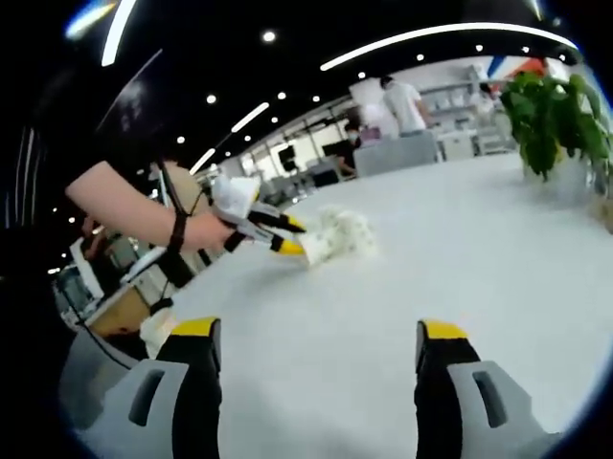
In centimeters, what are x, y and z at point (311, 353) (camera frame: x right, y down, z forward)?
(-0.6, 14.2, 21.0)

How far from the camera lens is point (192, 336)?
81 millimetres

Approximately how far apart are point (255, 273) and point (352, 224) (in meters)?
0.27

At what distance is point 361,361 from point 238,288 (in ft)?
1.11

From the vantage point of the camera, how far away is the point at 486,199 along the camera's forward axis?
359mm

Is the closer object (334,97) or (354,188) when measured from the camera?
(354,188)

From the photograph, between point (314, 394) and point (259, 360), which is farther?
point (259, 360)

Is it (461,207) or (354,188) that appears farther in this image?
(354,188)

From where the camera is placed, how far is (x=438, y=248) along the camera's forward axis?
0.973 ft

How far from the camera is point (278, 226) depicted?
408 mm

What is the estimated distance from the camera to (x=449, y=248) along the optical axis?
0.928 feet

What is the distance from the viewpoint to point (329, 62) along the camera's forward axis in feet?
8.56

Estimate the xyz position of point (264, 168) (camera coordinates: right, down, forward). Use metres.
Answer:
(-1.549, -1.903, 5.692)

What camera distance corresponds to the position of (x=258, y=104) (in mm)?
3941

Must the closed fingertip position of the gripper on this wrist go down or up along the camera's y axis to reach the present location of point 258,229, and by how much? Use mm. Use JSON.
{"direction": "up", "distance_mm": 60}

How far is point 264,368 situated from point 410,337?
0.17 meters

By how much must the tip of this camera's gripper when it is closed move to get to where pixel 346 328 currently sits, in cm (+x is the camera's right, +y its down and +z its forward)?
(2.5, 6.3, 10.2)

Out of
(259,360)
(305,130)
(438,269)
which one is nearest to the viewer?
(259,360)

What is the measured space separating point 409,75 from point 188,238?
5.34 metres

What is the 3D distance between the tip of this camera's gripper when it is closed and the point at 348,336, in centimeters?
11.4

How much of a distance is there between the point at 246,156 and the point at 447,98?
5.72m

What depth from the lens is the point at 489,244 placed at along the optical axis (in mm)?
238

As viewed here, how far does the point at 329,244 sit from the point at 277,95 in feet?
14.90

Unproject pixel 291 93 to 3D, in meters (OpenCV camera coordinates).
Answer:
(-0.610, -3.352, 4.017)

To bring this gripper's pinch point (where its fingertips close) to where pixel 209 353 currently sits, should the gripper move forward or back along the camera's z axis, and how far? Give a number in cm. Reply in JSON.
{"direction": "back", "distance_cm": 5.5}

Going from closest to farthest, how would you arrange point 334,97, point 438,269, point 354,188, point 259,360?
point 259,360, point 438,269, point 354,188, point 334,97

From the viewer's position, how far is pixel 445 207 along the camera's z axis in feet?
1.34
